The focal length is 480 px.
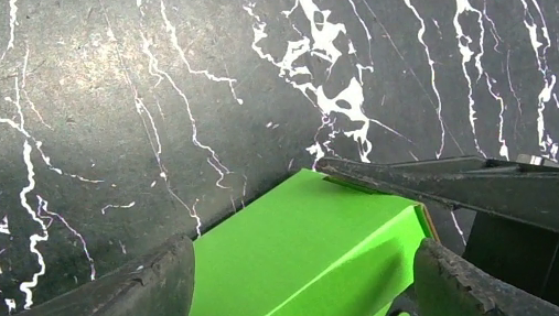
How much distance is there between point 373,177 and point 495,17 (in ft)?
0.592

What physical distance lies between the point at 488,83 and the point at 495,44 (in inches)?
0.97

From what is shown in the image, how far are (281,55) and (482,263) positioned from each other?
130 mm

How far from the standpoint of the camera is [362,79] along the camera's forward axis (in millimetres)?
249

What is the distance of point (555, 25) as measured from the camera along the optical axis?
1.043 ft

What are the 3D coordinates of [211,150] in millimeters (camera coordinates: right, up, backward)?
(-30, 3, -215)

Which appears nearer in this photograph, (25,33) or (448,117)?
(25,33)

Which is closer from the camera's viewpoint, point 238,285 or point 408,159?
point 238,285

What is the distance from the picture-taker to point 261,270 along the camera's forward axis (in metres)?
0.158

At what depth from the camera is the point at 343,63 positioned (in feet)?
0.800

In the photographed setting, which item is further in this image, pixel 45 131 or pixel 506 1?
pixel 506 1

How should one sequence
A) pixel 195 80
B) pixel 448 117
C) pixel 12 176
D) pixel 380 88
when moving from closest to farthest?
pixel 12 176, pixel 195 80, pixel 380 88, pixel 448 117

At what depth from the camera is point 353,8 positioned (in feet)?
0.806

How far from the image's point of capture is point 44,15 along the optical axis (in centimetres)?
18.6

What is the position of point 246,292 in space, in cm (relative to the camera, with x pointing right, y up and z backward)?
(-1.0, -4.3, -15.0)

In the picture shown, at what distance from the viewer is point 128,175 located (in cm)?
20.0

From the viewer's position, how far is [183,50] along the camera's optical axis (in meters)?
0.208

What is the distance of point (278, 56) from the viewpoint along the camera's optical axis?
0.228m

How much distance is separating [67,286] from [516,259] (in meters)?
0.176

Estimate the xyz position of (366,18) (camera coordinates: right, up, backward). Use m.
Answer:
(0.045, 0.072, -0.249)

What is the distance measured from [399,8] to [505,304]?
207mm

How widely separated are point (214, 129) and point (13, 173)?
0.079 metres

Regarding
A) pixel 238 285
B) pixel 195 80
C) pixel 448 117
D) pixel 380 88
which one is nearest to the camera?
pixel 238 285
